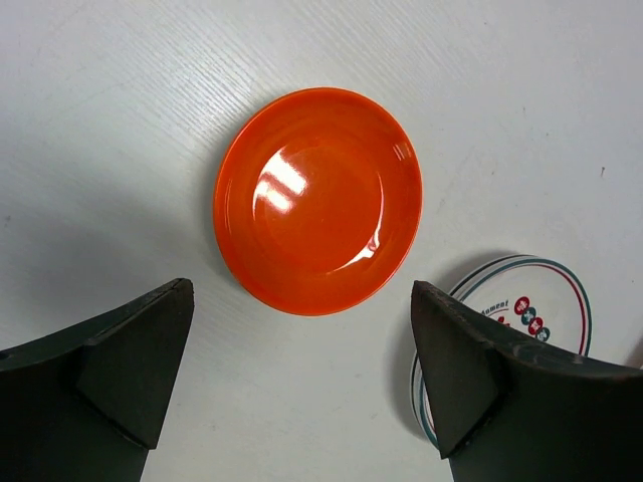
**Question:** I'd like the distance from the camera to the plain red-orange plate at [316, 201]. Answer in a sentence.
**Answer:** From the viewpoint of this photo, the plain red-orange plate at [316, 201] is 27.7 centimetres away.

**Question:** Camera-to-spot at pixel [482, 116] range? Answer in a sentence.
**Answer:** The camera sees the spot at pixel [482, 116] at a depth of 32.2 centimetres.

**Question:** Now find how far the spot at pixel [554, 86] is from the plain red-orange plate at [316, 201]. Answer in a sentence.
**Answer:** The spot at pixel [554, 86] lies at a distance from the plain red-orange plate at [316, 201] of about 24.3 centimetres.

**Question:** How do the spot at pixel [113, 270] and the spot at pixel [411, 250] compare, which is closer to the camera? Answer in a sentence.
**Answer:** Of the spot at pixel [113, 270] and the spot at pixel [411, 250], the lower depth value goes to the spot at pixel [113, 270].

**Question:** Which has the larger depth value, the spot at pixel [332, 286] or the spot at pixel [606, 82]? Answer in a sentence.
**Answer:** Comparing the spot at pixel [332, 286] with the spot at pixel [606, 82], the object at greater depth is the spot at pixel [606, 82].

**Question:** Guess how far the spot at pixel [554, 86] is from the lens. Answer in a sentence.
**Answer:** The spot at pixel [554, 86] has a depth from the camera of 34.2 centimetres.

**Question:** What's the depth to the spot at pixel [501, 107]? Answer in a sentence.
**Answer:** The range from the camera to the spot at pixel [501, 107] is 32.7 centimetres.

